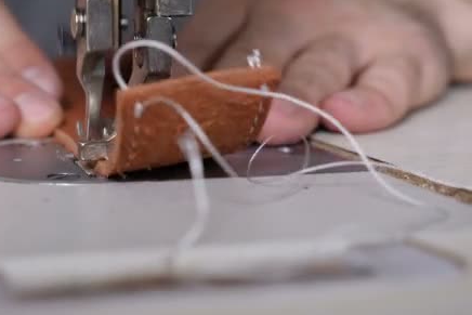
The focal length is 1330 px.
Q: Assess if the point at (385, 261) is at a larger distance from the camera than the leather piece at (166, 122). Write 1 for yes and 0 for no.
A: 0
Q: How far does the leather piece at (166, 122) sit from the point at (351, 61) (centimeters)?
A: Roughly 22.7 cm.
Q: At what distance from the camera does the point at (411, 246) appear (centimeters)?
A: Its depth is about 42.4 cm.
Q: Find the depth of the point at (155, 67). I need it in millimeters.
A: Maybe 528 mm.
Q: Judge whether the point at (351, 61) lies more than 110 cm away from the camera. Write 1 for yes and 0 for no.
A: 0
